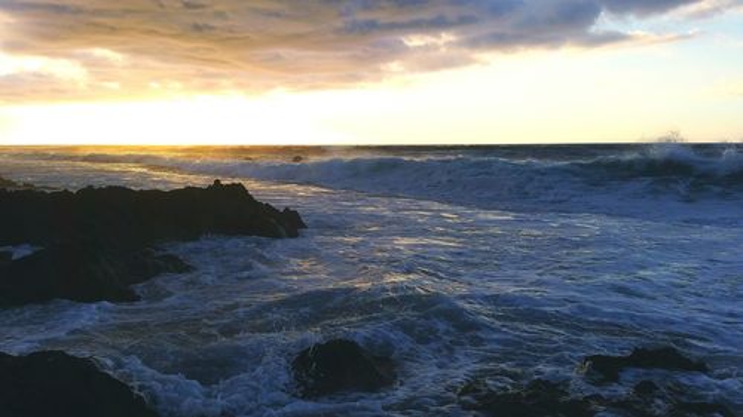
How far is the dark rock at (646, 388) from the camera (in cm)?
537.1
